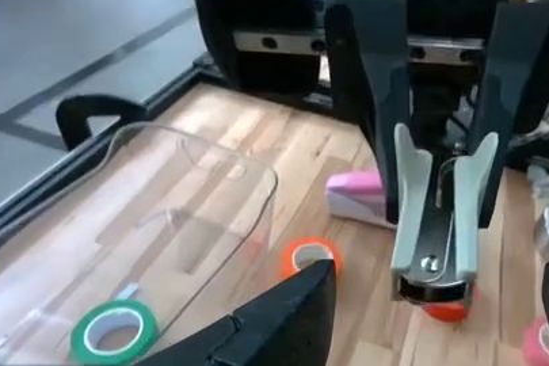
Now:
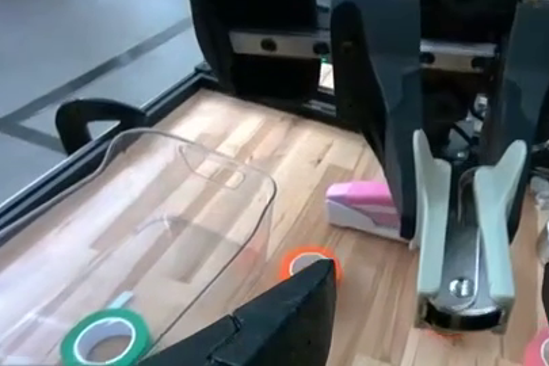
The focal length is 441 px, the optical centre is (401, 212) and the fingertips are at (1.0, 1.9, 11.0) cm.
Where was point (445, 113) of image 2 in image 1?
[438, 104]
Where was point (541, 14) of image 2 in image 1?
[521, 10]
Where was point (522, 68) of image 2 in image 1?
[503, 62]
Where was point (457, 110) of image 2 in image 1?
[450, 101]
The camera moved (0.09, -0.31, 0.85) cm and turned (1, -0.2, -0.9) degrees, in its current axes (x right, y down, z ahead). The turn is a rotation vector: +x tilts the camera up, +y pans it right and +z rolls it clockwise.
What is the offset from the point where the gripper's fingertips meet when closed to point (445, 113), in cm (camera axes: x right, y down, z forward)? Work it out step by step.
Match in image 1: (438, 104)
Lens distortion: small
With the camera's turn undone = (438, 104) rotated by (-1, 0.2, 0.9) degrees = (441, 113)
Shift in x = 441 - 445 = -4 px, too small to triangulate
Depth by eye ≈ 19.9 cm
Right of the camera = (x - centre x) * depth / focal length = (445 - 401) * 19.9 / 441 = 2.0 cm
Down from the camera = (y - centre y) * depth / focal length = (113 - 212) * 19.9 / 441 = -4.5 cm
Offset = (right, down, depth) - fingertips = (2.0, -4.5, 19.9) - (1.0, 1.9, 11.0) = (1.0, -6.4, 8.9) cm
Would closing now pinch that exact spot? no
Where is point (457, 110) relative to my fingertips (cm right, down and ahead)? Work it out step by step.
Match in image 1: (450, 101)
Lens distortion: small
With the camera's turn undone = (450, 101) rotated by (-1, 0.2, 0.9) degrees = (453, 110)
Shift in x = 453 - 457 = -4 px, too small to triangulate
Depth by eye ≈ 19.7 cm
Right of the camera = (x - centre x) * depth / focal length = (457 - 401) * 19.7 / 441 = 2.5 cm
Down from the camera = (y - centre y) * depth / focal length = (110 - 212) * 19.7 / 441 = -4.6 cm
Offset = (right, down, depth) - fingertips = (2.5, -4.6, 19.7) - (1.0, 1.9, 11.0) = (1.5, -6.5, 8.7) cm
Would closing now pinch that exact spot? no
